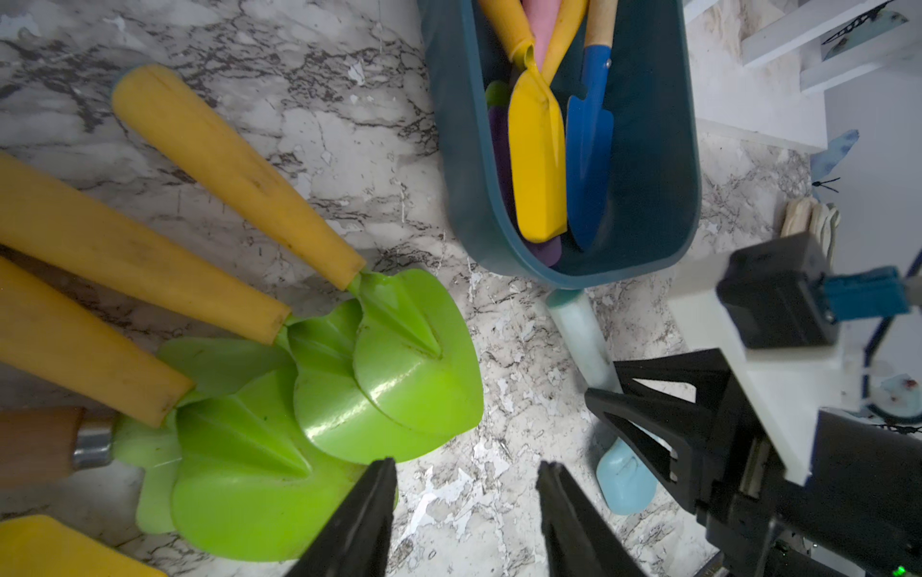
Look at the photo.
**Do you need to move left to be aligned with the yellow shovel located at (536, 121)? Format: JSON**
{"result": false}

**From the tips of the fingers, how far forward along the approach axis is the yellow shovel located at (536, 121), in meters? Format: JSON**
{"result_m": 0.136}

